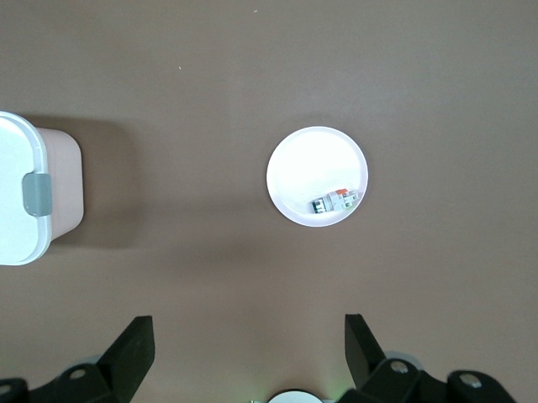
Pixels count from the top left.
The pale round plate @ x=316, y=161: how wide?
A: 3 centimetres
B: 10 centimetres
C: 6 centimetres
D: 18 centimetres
D
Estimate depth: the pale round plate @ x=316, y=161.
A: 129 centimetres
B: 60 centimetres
B
